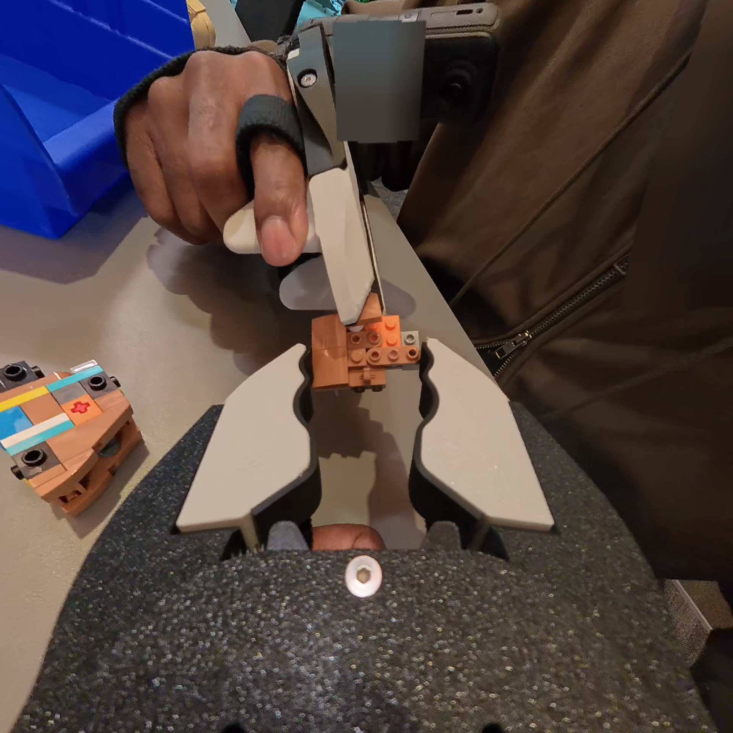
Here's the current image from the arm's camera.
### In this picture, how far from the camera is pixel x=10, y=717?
8.7 cm

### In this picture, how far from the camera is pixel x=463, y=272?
29.6 cm

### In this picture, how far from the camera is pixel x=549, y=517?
6.2 cm

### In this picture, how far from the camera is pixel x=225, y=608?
4.6 cm

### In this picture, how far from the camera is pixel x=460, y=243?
29.6 cm

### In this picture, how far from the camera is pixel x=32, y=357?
13.9 cm

